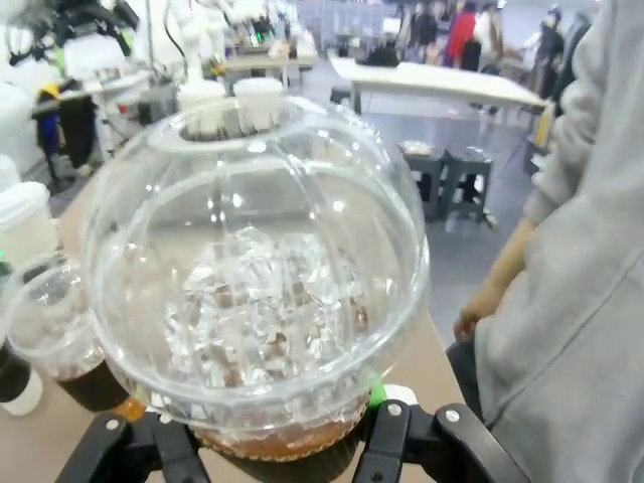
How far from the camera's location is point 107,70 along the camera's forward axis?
5.970 ft

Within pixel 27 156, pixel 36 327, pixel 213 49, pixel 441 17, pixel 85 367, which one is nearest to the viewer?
pixel 36 327

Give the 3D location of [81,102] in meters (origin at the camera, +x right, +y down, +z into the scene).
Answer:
(-1.803, -1.108, 2.140)

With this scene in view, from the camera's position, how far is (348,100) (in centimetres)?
333.2

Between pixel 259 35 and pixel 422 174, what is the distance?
1.459 m

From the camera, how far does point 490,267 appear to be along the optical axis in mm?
1892

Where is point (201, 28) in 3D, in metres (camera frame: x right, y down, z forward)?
(-0.769, -1.413, 1.935)

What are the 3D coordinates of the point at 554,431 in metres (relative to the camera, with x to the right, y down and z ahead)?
(0.216, 0.168, 0.260)

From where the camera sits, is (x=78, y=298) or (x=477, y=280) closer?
(x=78, y=298)

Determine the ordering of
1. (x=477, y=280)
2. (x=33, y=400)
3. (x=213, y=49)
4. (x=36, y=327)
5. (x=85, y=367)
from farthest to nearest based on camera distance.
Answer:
(x=213, y=49)
(x=477, y=280)
(x=33, y=400)
(x=85, y=367)
(x=36, y=327)

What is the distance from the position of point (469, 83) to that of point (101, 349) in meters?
2.126

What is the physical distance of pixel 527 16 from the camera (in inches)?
162.51

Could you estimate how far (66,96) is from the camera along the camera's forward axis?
175.1 cm

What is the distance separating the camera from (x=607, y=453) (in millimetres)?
202

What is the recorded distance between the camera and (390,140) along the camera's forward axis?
3.369m

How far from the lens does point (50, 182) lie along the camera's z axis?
8.685ft

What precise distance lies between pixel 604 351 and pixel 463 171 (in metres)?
2.040

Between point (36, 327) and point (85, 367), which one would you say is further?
point (85, 367)

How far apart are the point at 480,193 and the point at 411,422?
239.6cm

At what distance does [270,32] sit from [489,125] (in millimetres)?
3164

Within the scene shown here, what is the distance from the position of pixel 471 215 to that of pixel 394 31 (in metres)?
4.856

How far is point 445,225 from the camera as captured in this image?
2201 millimetres

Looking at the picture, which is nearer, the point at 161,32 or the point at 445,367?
the point at 445,367
